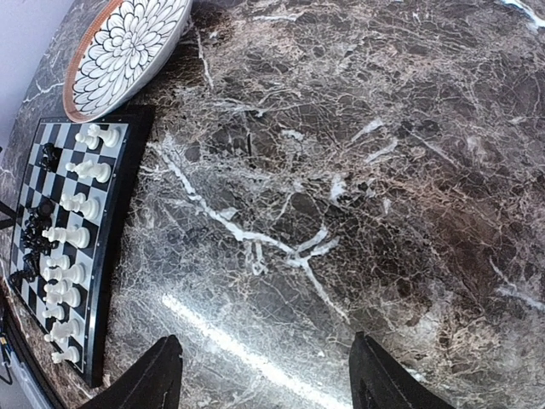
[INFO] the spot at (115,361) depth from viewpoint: 22.8 centimeters
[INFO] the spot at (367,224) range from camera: 15.9 centimeters
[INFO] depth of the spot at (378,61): 16.9 centimeters
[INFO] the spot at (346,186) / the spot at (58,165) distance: 32.7 centimeters
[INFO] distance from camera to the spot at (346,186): 16.8 centimeters
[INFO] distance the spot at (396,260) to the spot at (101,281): 23.5 centimeters
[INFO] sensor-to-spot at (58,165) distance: 29.4 centimeters
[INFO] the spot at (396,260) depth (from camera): 14.9 centimeters
